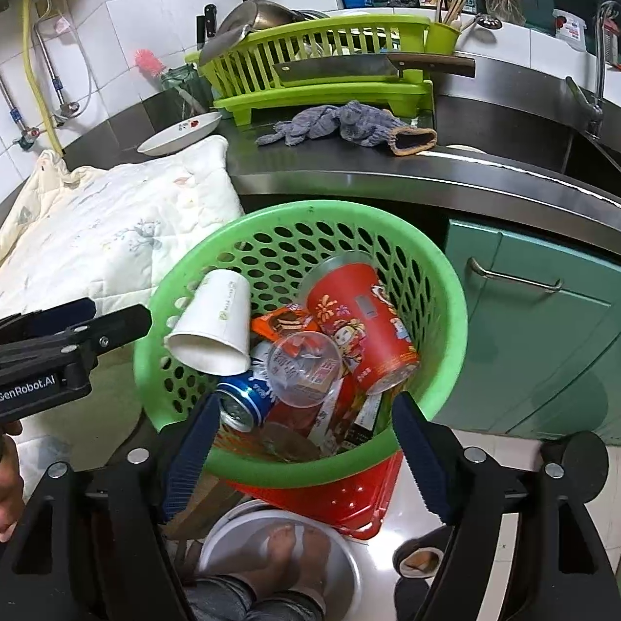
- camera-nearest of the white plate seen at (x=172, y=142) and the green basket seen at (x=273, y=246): The green basket
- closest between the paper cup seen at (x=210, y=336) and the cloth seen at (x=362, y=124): The paper cup
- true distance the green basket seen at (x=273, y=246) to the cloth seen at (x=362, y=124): 18.1 centimetres
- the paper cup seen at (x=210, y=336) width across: 6.5 centimetres
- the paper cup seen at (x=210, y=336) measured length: 9.5 centimetres
